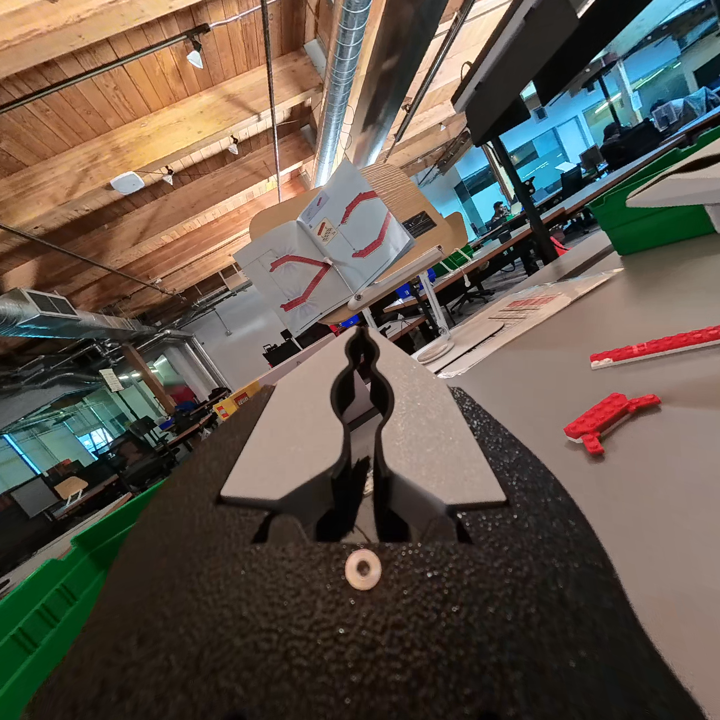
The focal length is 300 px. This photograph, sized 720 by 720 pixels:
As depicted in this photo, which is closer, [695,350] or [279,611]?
[279,611]

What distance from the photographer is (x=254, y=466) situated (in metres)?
0.071

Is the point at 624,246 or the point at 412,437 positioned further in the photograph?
the point at 624,246

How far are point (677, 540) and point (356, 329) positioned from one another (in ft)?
0.558

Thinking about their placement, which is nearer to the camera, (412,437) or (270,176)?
(412,437)

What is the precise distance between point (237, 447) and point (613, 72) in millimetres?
7844

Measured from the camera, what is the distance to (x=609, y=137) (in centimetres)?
435.5

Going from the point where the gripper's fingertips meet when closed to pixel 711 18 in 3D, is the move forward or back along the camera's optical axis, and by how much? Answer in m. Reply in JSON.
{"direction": "forward", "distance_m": 4.132}

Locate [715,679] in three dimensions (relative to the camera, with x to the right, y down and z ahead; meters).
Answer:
(0.115, 0.103, 0.097)

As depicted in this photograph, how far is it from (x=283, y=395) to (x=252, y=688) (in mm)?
63

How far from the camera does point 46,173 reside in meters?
2.691

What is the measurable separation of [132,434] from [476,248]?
5.160 m

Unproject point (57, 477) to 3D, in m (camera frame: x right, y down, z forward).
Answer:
(-3.900, 1.516, 3.895)

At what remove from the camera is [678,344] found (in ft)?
0.768

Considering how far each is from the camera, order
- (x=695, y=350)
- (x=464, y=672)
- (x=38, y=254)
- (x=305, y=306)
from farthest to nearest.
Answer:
(x=38, y=254) → (x=305, y=306) → (x=695, y=350) → (x=464, y=672)

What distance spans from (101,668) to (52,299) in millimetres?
5028

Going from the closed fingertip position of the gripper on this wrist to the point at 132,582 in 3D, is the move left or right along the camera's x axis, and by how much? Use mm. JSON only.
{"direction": "left", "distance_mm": 39}

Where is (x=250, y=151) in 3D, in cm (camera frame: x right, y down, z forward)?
(-149.1, -284.1, 411.9)

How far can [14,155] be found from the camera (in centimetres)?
250.3

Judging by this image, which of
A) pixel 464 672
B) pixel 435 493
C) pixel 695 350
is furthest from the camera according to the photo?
pixel 695 350

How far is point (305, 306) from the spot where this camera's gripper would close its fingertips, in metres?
0.339

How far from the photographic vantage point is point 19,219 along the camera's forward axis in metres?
2.676

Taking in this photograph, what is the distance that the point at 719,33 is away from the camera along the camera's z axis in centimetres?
419.6

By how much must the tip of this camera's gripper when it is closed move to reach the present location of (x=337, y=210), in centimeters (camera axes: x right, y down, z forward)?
(-3.6, -22.4, 33.1)

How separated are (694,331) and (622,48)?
25.246 feet

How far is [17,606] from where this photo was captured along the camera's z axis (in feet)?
0.871

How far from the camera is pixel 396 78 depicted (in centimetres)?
284.3
